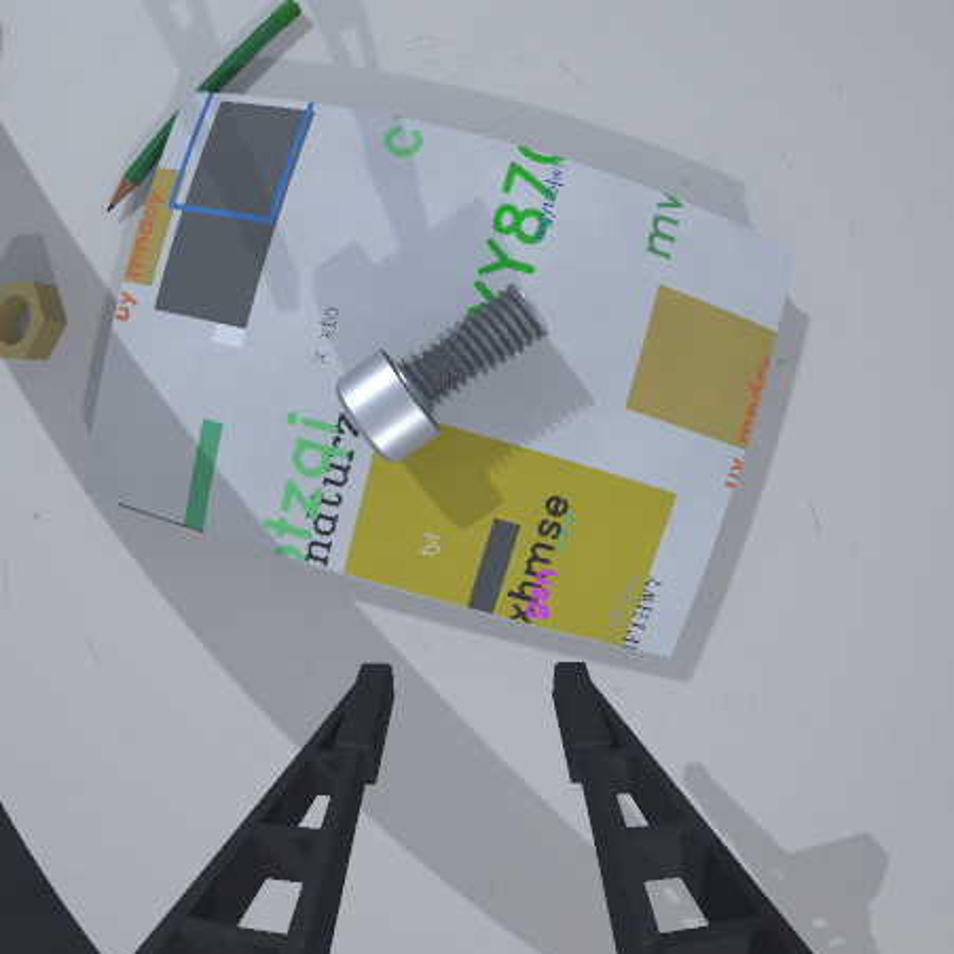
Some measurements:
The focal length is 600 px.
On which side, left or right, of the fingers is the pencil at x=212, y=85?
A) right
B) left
B
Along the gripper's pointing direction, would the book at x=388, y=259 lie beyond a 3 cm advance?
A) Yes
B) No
A
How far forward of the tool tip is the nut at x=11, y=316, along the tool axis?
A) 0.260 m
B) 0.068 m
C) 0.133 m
B
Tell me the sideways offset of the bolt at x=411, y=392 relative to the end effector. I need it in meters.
left: 0.014 m
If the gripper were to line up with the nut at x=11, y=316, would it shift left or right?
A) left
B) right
A
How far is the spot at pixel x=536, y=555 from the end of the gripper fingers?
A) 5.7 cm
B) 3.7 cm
A
